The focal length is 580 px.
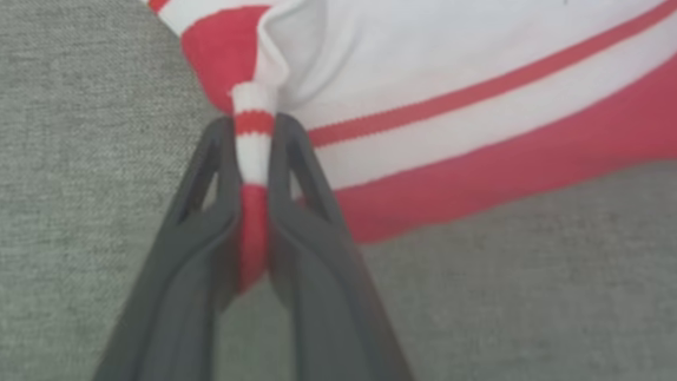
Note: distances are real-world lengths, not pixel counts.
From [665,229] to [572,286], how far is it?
1.15 inches

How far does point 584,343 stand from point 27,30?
160 millimetres

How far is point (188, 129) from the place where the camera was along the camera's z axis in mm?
143

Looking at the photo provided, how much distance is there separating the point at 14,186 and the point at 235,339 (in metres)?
0.065

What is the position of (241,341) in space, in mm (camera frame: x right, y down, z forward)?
(-22, 34, 138)

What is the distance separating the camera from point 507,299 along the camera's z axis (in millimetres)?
148

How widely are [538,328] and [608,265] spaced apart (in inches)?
0.93

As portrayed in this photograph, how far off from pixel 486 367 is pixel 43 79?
130 millimetres

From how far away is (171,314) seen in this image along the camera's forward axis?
67 millimetres

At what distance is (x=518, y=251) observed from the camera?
15.0cm

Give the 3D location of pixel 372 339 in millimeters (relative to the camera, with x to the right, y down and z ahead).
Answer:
(3, 16, 66)

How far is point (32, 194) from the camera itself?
0.136 metres

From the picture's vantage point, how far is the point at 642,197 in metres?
0.156

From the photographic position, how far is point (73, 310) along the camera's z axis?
0.134m

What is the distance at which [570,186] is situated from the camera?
6.06 inches

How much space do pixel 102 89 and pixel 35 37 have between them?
24 millimetres

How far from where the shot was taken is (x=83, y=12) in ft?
0.474

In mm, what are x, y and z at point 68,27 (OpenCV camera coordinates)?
(-71, -43, 143)
